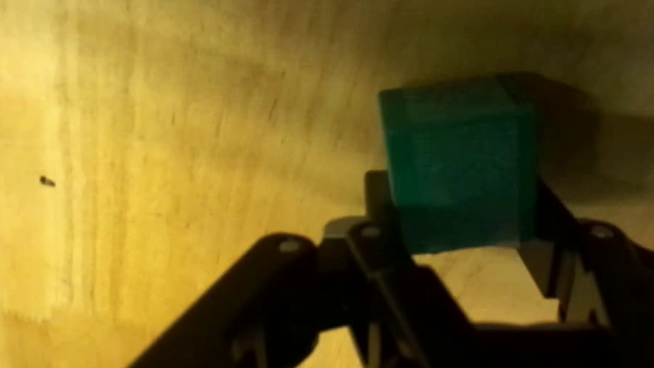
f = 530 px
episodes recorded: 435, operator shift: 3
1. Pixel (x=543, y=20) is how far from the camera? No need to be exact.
15cm
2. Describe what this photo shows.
A black robotic gripper reaches in from the bottom of the view and has a green block between its fingers. Beneath it is a pale, yellowish wooden surface with visible grain and a small dark mark on the left. The light is warm, and the right side is more shadowed.
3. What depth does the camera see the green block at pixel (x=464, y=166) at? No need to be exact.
14cm
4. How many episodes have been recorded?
435 episodes have been recorded.
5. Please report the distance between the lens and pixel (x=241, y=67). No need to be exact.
18cm
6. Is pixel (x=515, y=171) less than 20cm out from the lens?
yep
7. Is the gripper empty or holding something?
Holding something
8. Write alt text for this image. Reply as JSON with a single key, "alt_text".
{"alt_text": "A black robotic gripper with a green block between its fingers above a wooden surface"}
